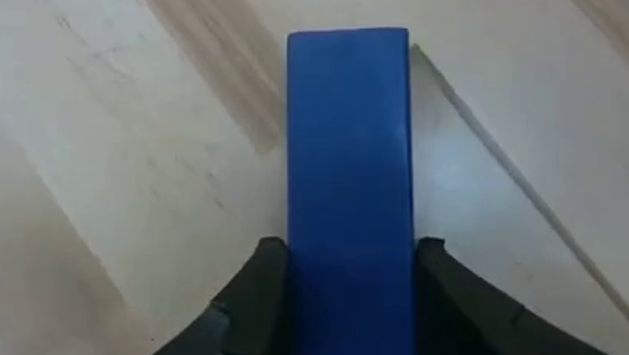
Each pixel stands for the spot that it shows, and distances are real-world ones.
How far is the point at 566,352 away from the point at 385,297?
1.51 inches

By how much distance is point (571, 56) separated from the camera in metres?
0.107

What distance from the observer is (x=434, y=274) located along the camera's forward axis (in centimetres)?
8.7

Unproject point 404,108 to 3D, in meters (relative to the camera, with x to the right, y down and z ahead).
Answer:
(0.017, -0.013, 0.097)

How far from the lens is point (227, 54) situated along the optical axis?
112 mm

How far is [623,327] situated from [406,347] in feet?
0.149

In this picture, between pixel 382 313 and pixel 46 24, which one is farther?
pixel 46 24

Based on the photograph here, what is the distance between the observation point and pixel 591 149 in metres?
0.106

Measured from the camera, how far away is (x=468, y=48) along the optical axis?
0.109 meters

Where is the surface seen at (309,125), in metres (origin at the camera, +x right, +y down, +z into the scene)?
(-0.001, -0.010, 0.099)

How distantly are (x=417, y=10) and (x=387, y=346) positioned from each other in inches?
2.74

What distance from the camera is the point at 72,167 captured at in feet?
0.369

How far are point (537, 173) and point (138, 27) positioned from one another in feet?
0.302

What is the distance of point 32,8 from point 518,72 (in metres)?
0.110

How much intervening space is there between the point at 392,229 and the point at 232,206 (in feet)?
0.114

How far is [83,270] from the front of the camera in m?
0.110

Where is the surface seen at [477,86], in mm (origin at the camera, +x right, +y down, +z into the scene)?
(34, -19, 108)

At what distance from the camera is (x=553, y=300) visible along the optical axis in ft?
0.339

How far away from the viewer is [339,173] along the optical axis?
0.322ft
